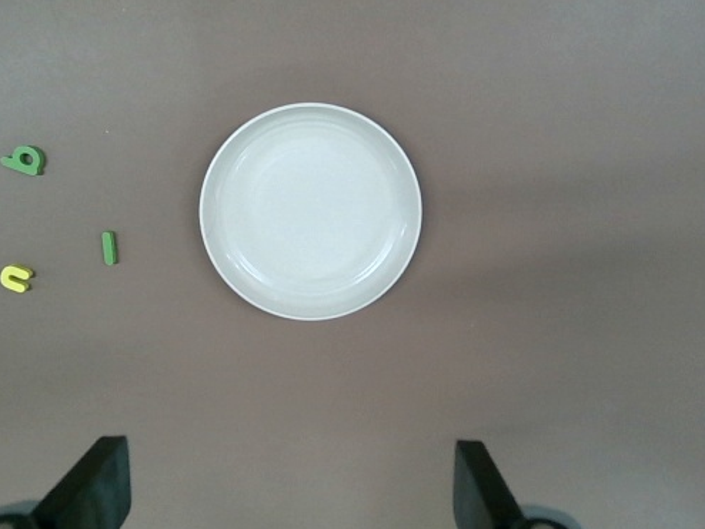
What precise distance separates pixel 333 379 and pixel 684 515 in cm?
44.1

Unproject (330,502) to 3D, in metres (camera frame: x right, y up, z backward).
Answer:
(-0.025, -0.261, -0.609)

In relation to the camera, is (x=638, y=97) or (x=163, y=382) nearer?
(x=638, y=97)

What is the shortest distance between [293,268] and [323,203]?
2.71 inches

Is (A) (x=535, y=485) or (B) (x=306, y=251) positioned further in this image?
(A) (x=535, y=485)

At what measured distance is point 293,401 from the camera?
57.0 centimetres

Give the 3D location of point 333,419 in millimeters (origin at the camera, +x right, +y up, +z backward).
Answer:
(-21, -162, -579)

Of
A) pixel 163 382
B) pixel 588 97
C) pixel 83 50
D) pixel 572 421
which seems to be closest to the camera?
pixel 83 50

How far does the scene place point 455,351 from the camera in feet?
1.86

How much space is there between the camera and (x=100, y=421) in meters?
0.56

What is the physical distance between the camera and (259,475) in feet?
1.94

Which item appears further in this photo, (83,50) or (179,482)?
(179,482)

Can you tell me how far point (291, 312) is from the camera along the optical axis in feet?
1.72

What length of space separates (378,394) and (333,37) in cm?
34.9

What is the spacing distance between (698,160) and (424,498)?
1.455ft

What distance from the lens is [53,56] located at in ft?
1.50

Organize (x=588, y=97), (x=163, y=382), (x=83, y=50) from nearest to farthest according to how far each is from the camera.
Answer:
1. (x=83, y=50)
2. (x=588, y=97)
3. (x=163, y=382)

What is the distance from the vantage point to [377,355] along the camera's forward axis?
561 millimetres

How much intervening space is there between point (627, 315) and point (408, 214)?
0.26 meters

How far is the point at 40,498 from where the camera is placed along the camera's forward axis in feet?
1.91

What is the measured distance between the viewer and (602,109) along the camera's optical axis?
0.51 meters

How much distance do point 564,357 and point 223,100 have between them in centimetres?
42.1

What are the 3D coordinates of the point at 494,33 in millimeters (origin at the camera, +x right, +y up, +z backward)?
(124, 202, -481)
